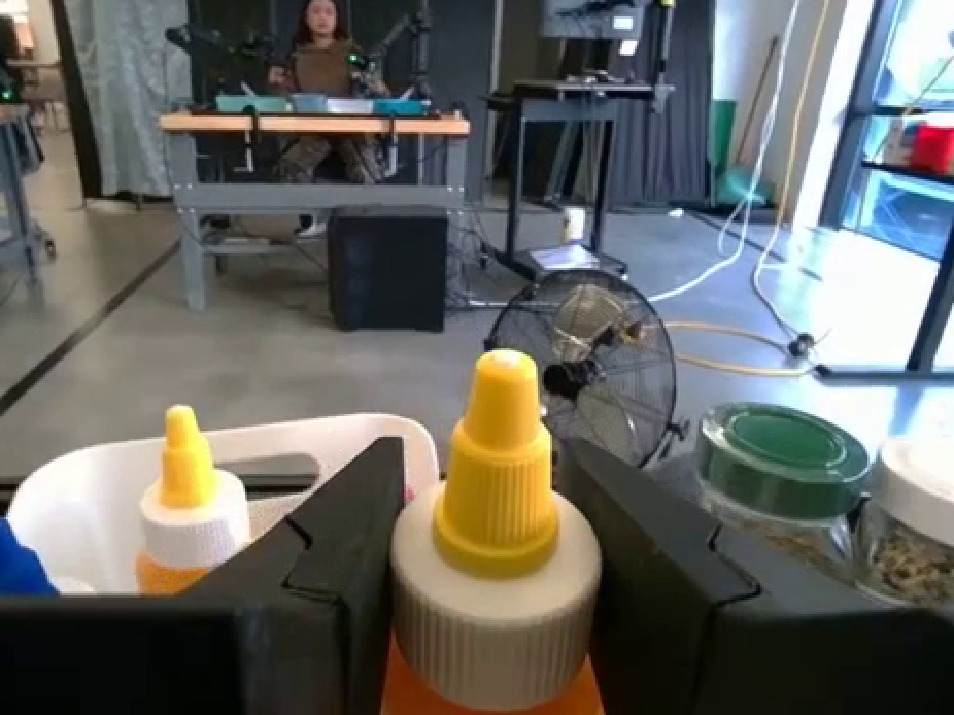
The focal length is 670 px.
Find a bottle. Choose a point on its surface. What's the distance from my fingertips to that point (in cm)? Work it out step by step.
Where the fingertips would meet: pixel (478, 467), depth ≈ 11.0 cm
Bottle: pixel (192, 501), depth ≈ 17.1 cm
Forward = object depth - fingertip depth = 17.1 - 11.0 = 6.1 cm
Right of the fingertips ≈ -6.8 cm
Down from the fingertips ≈ 2.0 cm
Distance = √(forward² + right² + down²) = √(6.1² + (-6.8)² + 2.0²) = 9.4 cm
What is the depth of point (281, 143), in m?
3.284
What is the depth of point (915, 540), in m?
0.173
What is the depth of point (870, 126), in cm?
417.9
